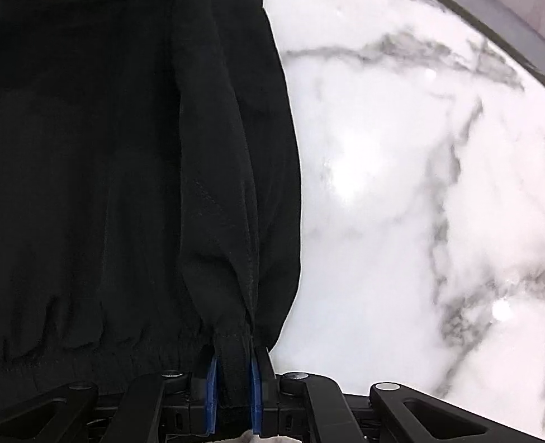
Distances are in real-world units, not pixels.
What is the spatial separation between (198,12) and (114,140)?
73 mm

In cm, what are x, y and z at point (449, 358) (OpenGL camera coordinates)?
(9.2, -6.8, -19.1)

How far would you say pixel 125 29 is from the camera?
0.189 m

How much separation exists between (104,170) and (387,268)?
0.141m

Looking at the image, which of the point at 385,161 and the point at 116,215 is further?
the point at 385,161

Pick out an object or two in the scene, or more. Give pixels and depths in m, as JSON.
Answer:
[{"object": "white marble table", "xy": [489, 195], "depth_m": 0.230}, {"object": "black garment", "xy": [58, 171], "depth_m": 0.160}]

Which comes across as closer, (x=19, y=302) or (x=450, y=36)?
(x=19, y=302)

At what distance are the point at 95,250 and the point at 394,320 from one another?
0.462ft

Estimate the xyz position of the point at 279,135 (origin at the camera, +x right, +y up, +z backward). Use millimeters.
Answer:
(3, 38, -182)

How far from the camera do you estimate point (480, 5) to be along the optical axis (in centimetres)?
97.7

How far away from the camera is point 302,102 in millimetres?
230

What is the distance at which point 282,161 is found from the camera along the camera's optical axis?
17.8cm

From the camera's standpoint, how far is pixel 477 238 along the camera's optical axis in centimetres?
21.8

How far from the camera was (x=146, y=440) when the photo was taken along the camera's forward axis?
6.1cm

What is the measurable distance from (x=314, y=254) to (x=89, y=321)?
0.353 ft

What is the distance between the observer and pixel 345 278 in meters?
0.197

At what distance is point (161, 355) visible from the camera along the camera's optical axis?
14.5cm

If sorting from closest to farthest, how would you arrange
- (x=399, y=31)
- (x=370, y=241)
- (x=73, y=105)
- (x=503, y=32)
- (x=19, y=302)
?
1. (x=19, y=302)
2. (x=73, y=105)
3. (x=370, y=241)
4. (x=399, y=31)
5. (x=503, y=32)
